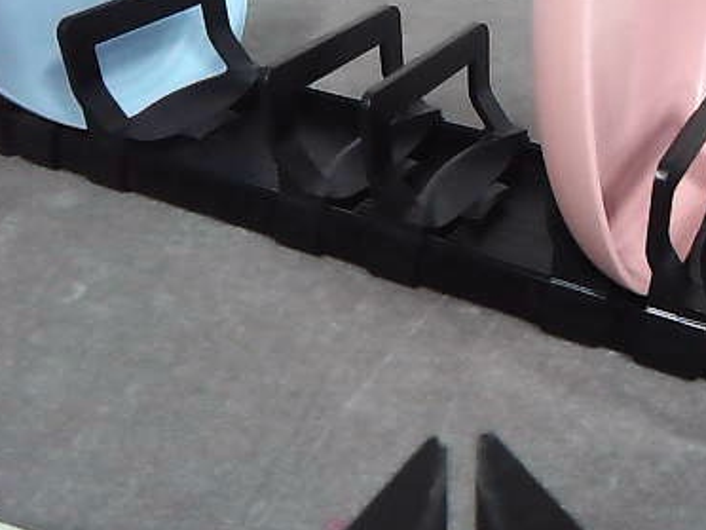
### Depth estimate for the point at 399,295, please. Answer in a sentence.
The range from the camera to the point at 399,295 is 350 mm.

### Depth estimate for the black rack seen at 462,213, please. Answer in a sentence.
The range from the camera to the black rack seen at 462,213 is 369 mm.

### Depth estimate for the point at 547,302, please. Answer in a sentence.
The range from the camera to the point at 547,302 is 319 mm.

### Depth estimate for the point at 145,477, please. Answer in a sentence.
The range from the camera to the point at 145,477 is 279 mm.

